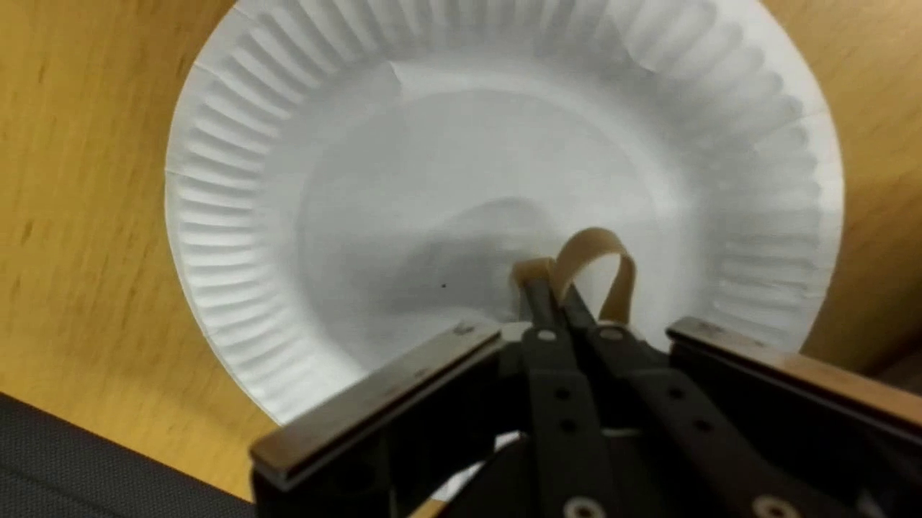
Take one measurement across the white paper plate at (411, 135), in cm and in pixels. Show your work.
True size ≈ 21.5 cm
Opposite edges: (166, 211), (840, 211)
Size in the image = 840 - 166 = 674 px
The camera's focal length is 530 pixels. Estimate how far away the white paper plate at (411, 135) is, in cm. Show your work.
Depth = focal length * true size / size in the image = 530 * 21.5 / 674 = 16.9 cm
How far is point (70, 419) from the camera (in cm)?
26.7
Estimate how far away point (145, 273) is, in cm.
21.9
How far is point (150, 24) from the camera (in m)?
0.172
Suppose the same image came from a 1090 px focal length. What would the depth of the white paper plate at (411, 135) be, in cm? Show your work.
Depth = focal length * true size / size in the image = 1090 * 21.5 / 674 = 34.8 cm
